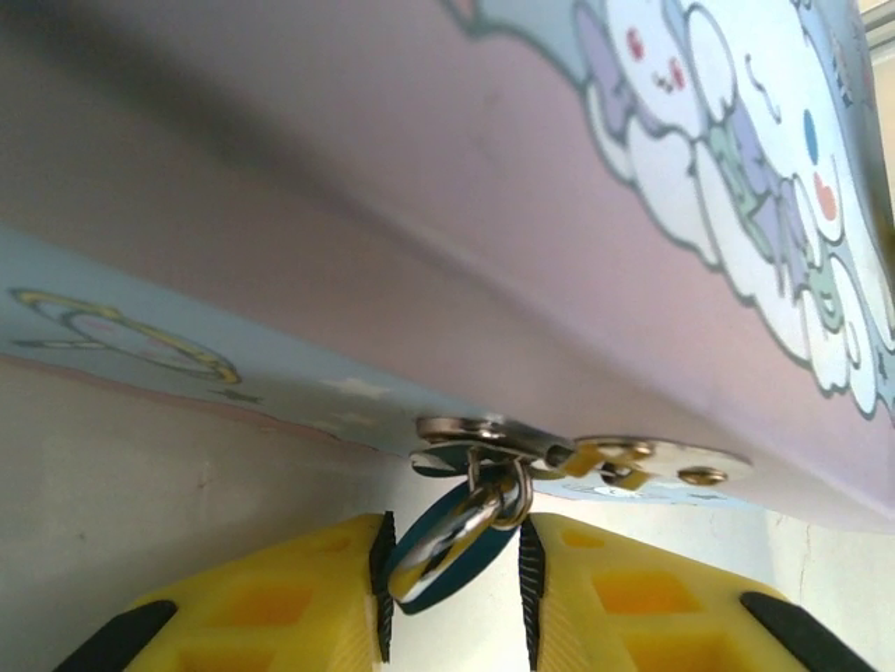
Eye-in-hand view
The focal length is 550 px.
Prompt: how far sideways is the pale blue cartoon tin at pixel x=560, y=210 from the tool tip
I need it in mm. No need to be exact. Format: JSON Count left as positive.
Response: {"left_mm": -6}

Prompt: Euclidean distance, fingertips → the small teal padlock at pixel x=437, y=562? I need it in mm. No need to be exact. Format: JSON
Response: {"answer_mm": 23}

